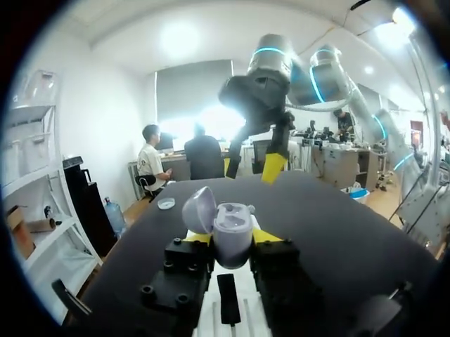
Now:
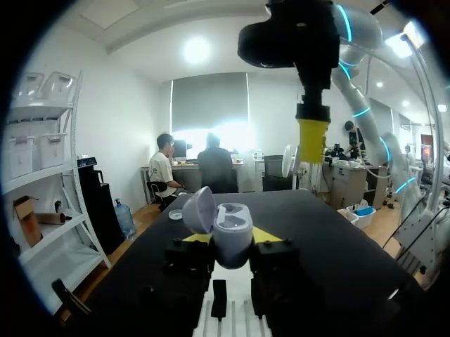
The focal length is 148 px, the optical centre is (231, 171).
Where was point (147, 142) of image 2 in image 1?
[133, 136]
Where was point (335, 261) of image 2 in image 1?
[348, 239]
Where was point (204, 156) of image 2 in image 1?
[192, 146]
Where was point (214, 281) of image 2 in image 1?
[219, 276]
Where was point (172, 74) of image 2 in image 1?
[156, 65]
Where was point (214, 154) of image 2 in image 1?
[202, 143]
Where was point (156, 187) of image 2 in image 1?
[145, 181]
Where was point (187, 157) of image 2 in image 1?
[174, 148]
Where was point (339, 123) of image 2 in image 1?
[328, 107]
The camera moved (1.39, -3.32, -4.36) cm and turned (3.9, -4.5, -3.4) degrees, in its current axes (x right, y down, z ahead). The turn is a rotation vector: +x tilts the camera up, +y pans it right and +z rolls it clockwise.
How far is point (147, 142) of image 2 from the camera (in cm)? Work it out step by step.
Match in image 1: (133, 136)
Lens distortion: too large to triangulate
Estimated depth ≈ 238.5 cm
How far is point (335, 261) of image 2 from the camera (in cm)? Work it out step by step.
Match in image 1: (348, 239)
Lens distortion: too large to triangulate
Estimated depth ≈ 22.0 cm
